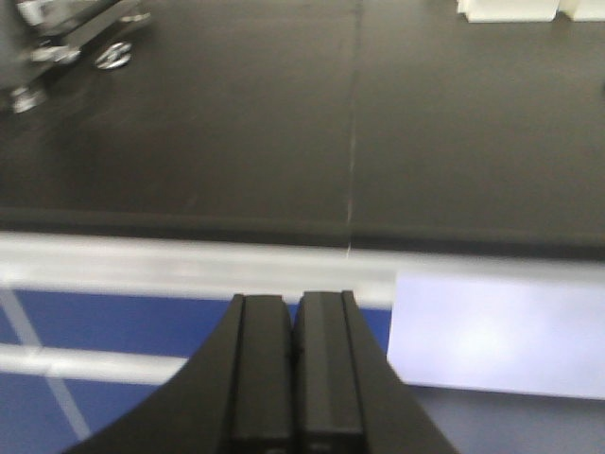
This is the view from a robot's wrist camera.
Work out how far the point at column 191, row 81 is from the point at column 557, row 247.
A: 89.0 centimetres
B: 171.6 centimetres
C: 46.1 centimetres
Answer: C
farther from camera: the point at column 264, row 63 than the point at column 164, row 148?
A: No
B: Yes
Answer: B
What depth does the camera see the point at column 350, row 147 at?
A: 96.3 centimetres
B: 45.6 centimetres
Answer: B
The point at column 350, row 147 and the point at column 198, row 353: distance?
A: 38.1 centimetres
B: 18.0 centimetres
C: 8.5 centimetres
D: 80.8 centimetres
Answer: A
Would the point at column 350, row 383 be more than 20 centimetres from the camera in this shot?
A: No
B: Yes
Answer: A
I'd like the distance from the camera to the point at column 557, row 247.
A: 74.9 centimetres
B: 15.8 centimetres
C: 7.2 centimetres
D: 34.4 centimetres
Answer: D
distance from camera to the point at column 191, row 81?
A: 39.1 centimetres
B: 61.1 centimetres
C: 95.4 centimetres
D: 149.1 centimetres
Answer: B
